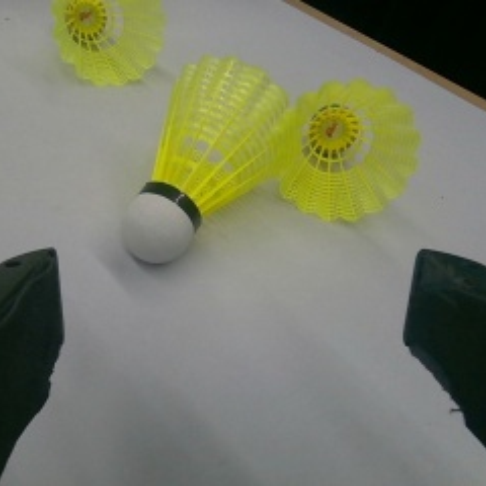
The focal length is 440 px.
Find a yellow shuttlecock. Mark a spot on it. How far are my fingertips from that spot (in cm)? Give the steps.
Where the fingertips would meet: at (229, 277), depth ≈ 11.2 cm
Yellow shuttlecock: at (108, 31), depth ≈ 25.8 cm
Ahead = object depth - fingertip depth = 25.8 - 11.2 = 14.6 cm
Right of the fingertips ≈ -6.0 cm
Down from the fingertips ≈ -13.4 cm
Total distance = √(ahead² + right² + down²) = √(14.6² + (-6.0)² + (-13.4)²) = 20.7 cm
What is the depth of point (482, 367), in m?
0.074
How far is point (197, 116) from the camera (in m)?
0.172
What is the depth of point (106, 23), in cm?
25.6
